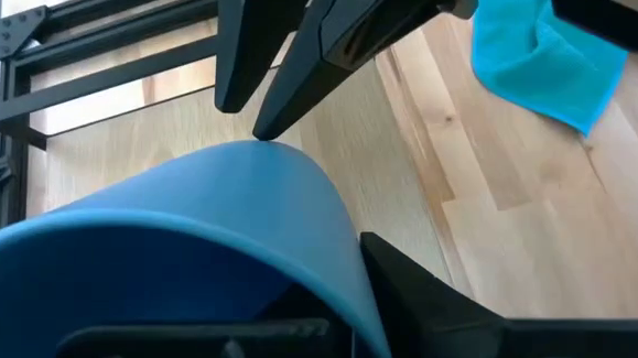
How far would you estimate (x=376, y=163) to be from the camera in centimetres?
33.1

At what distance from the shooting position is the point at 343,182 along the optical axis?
33.0 cm

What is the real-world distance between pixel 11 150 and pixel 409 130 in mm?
410

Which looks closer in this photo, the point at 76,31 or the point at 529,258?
the point at 529,258

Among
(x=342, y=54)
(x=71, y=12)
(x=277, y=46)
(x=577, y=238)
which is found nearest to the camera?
(x=342, y=54)

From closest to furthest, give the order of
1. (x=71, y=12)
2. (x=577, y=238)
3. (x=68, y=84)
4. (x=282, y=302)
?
(x=282, y=302) → (x=68, y=84) → (x=577, y=238) → (x=71, y=12)

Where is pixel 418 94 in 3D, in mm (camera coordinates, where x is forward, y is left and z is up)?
(345, -96, 82)

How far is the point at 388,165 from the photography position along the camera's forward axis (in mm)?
328

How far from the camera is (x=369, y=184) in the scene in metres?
0.325

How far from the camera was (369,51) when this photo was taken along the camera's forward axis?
11.3 cm

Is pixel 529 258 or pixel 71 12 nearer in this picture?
pixel 529 258

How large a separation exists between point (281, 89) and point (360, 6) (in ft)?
0.107

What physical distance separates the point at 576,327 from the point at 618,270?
321 mm

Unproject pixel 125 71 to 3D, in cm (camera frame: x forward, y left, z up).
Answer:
(17.5, 9.5, 5.3)

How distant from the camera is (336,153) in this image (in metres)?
0.340

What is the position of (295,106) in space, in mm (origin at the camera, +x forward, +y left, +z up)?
(113, 7, 23)

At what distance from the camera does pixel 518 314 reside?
0.897 ft

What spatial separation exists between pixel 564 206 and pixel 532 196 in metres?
0.026

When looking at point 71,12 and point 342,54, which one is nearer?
point 342,54

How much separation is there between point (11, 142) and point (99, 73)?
0.977ft

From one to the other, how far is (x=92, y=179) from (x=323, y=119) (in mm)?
211

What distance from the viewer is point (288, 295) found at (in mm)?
66

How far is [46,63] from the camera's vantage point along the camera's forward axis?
1.387 feet
